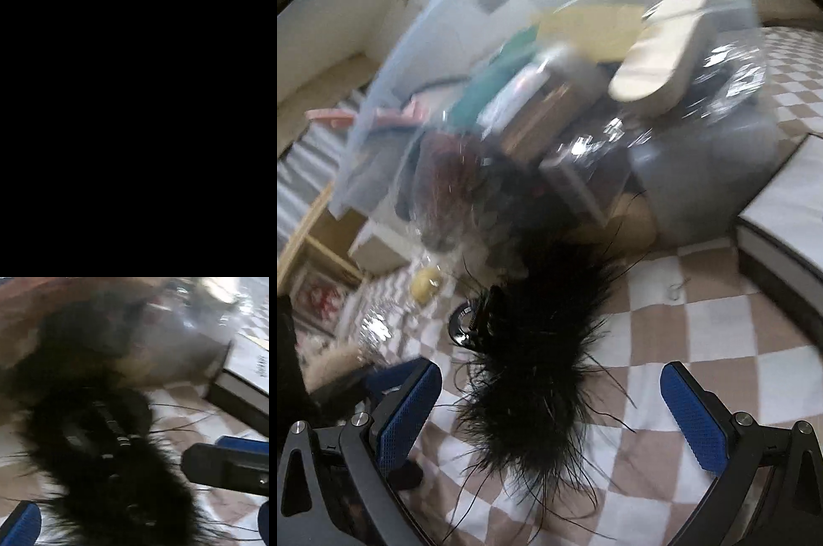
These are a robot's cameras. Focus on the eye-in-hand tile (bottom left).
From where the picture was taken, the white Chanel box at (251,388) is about 9.2 inches away.
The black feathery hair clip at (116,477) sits 7.1 inches from the camera.
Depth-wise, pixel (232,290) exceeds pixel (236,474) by 4.5 inches.
